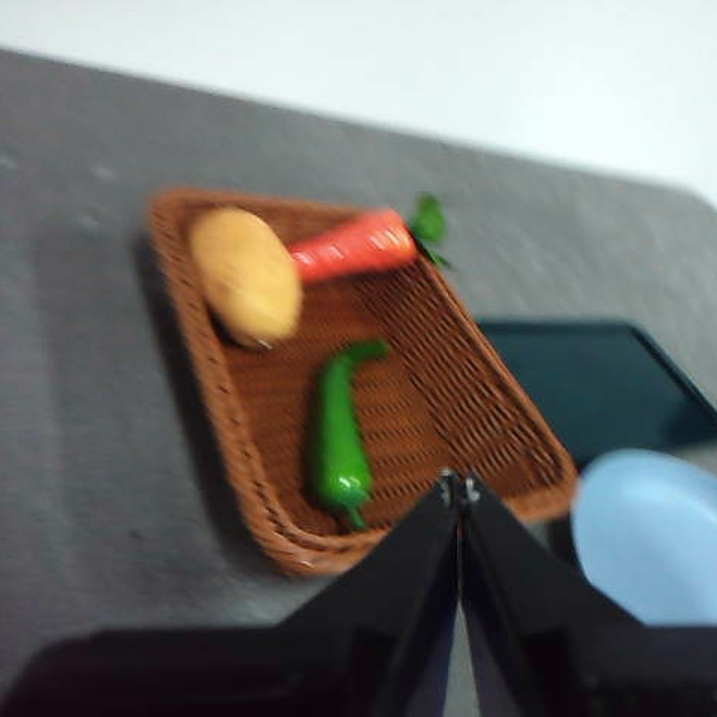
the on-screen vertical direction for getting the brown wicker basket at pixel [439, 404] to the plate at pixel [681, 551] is down
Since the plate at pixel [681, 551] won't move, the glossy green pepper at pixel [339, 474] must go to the right in the image to meet it.
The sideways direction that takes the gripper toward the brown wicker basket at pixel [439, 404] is left.
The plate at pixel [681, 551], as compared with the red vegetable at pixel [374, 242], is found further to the right in the image.
